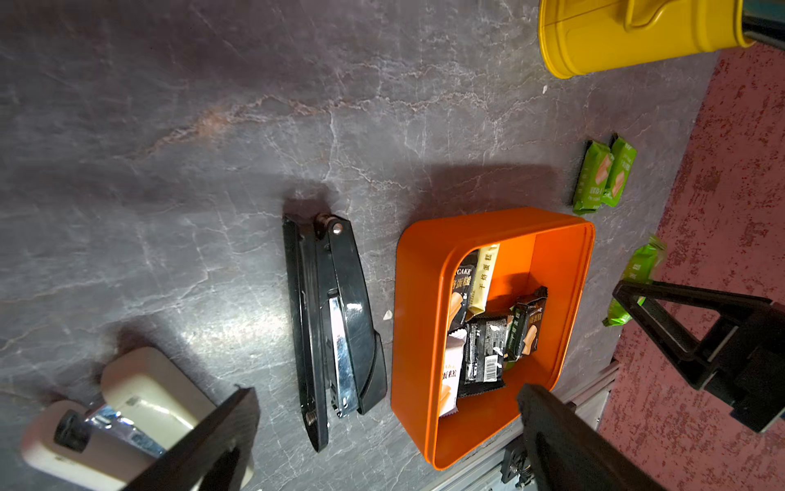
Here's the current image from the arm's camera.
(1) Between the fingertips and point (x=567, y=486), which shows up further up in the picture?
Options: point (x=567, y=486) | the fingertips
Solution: the fingertips
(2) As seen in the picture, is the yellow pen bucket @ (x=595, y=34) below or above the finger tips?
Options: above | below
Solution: above
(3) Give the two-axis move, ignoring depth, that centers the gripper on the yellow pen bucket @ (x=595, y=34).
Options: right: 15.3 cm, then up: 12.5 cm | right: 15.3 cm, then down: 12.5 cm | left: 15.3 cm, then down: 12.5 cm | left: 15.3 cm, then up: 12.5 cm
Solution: right: 15.3 cm, then up: 12.5 cm
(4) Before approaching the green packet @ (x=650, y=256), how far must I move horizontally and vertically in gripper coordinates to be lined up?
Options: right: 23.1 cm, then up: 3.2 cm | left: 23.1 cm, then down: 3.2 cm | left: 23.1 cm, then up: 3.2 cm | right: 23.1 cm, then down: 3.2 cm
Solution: right: 23.1 cm, then down: 3.2 cm
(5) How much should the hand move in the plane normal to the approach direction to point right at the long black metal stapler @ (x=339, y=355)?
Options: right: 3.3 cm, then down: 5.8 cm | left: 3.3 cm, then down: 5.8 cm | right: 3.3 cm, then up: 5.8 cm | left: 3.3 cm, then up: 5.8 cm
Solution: left: 3.3 cm, then down: 5.8 cm
